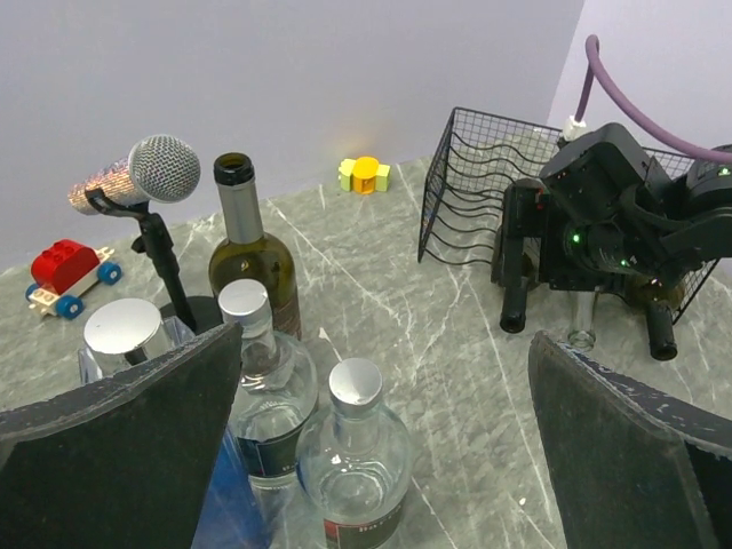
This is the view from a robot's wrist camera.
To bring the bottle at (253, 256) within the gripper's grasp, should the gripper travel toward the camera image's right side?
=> no
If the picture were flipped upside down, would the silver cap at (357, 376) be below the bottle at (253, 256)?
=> no
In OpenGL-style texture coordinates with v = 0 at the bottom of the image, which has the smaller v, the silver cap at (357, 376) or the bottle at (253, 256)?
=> the silver cap
